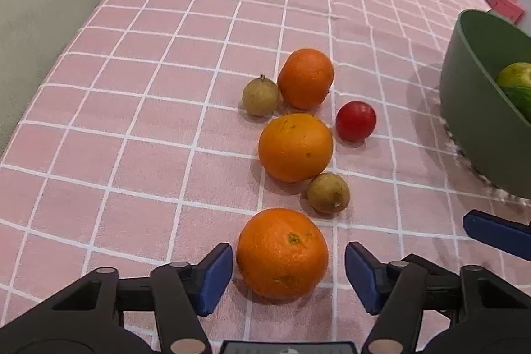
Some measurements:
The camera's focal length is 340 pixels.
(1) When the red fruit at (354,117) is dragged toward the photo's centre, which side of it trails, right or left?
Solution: right
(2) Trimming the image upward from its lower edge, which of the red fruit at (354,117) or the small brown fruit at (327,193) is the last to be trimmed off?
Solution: the red fruit
